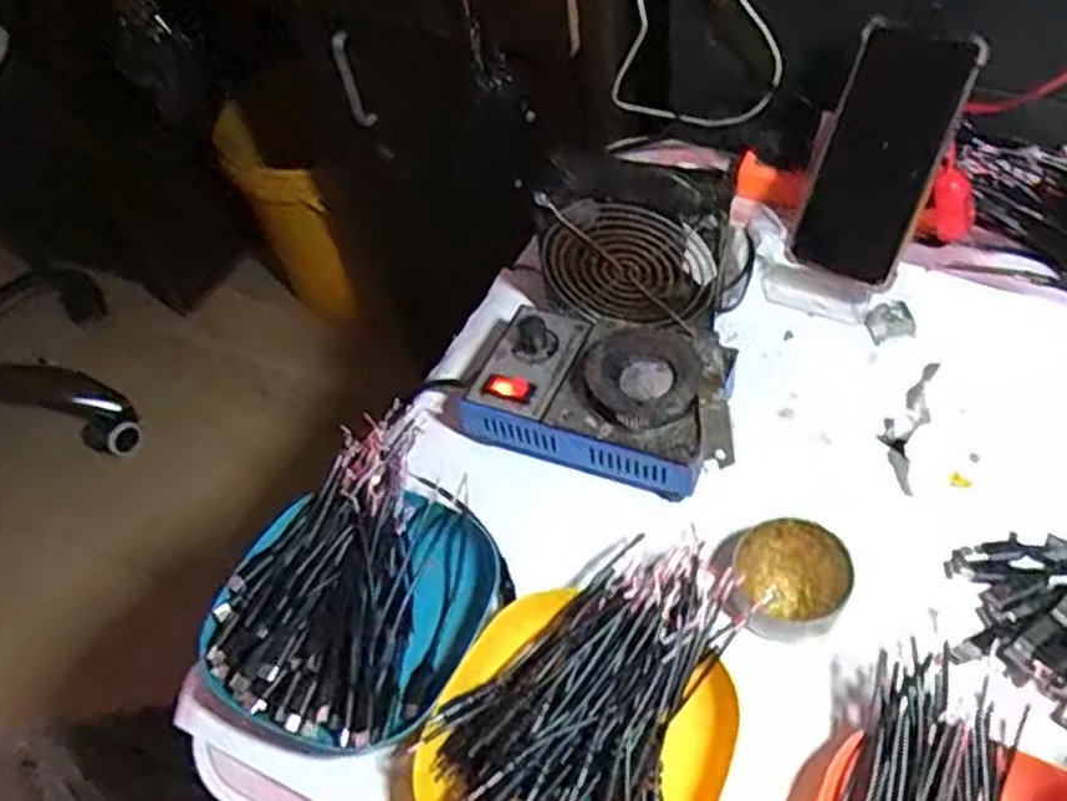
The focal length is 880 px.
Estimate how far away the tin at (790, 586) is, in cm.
47.7
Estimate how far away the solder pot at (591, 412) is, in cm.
55.3
